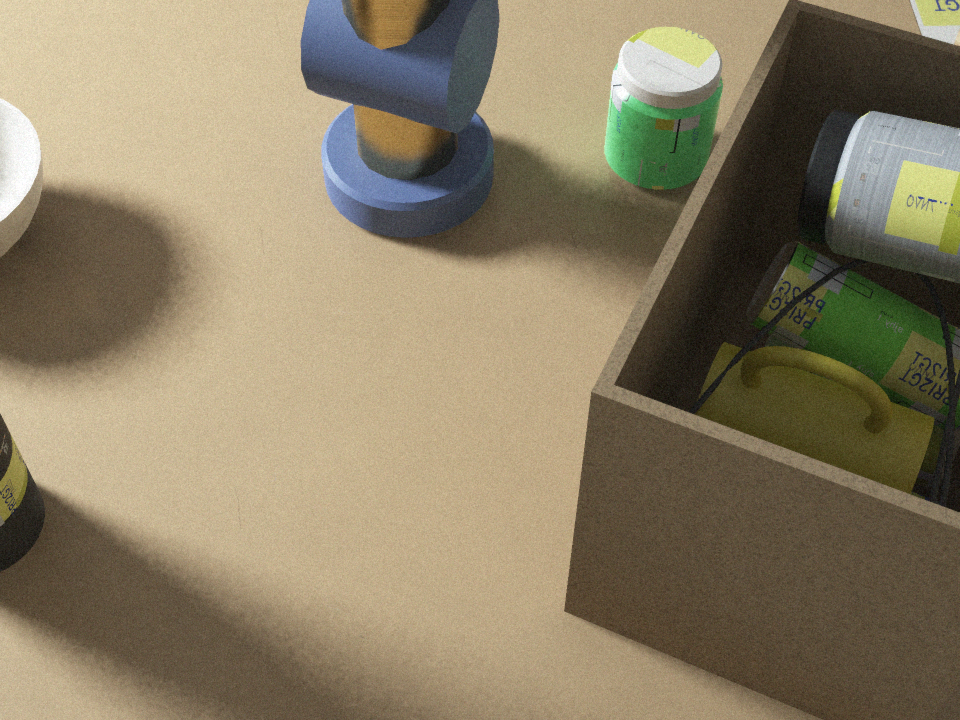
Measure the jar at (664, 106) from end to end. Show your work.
Real span ~ 11.2 cm
Edges: (655, 188), (673, 27)
Apparent span = sqrt((673 - 655)**2 + (188 - 27)**2) = 162 px
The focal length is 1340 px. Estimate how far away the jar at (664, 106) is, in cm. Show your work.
Distance = focal length * real span / apparent span = 1340 * 11.2 / 162 = 92.6 cm
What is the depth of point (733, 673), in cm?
73.9
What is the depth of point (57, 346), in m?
0.884
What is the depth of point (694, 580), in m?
0.681
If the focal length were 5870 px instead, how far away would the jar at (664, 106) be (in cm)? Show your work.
Distance = focal length * real span / apparent span = 5870 * 11.2 / 162 = 405.8 cm
